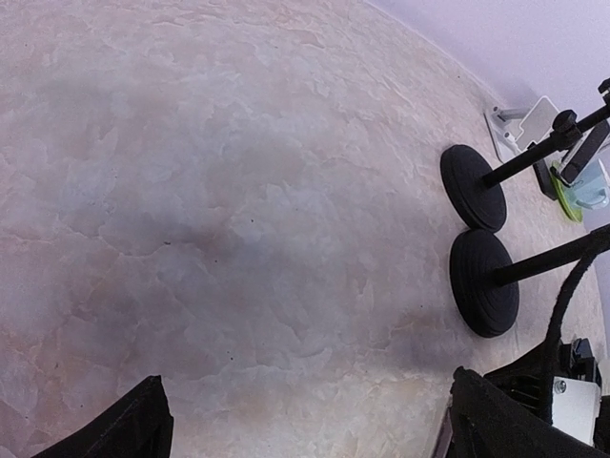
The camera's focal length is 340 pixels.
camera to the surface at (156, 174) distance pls The distance between the lens and the surface at (156, 174) is 19.2 cm.
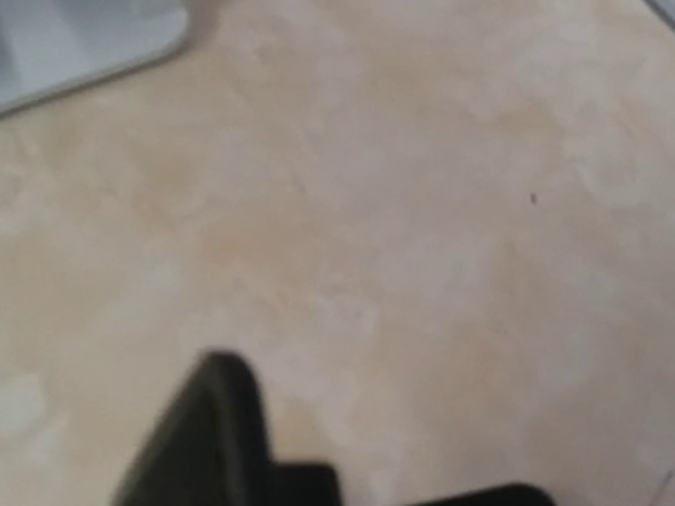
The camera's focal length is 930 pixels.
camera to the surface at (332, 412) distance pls The distance between the lens and the surface at (332, 412) is 20.7 cm.
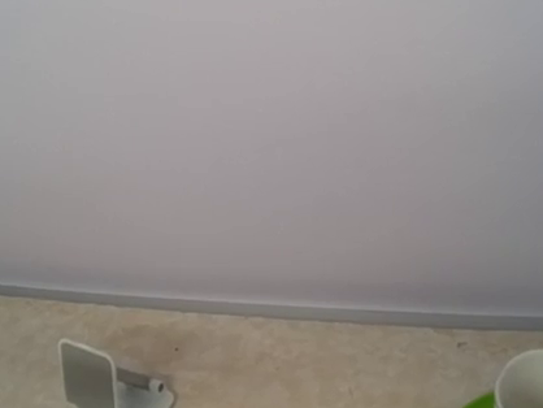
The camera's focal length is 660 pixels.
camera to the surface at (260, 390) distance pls The distance between the lens and the surface at (260, 390) is 62.2 cm.
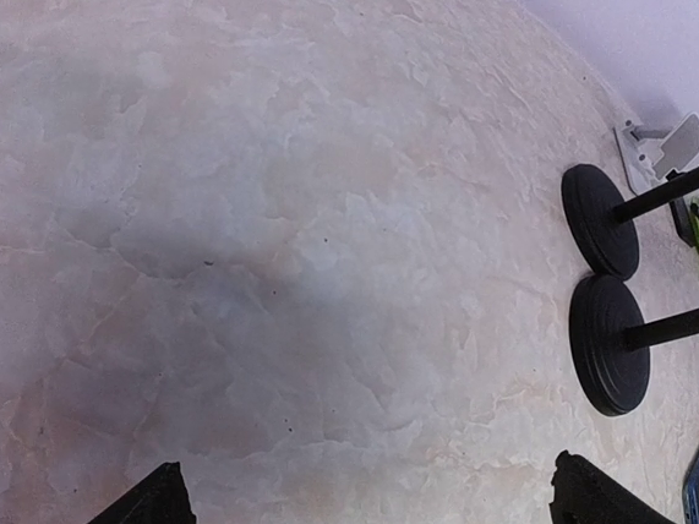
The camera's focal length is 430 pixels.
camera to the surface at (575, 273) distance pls The distance between the lens and the surface at (575, 273) is 29.9 cm.
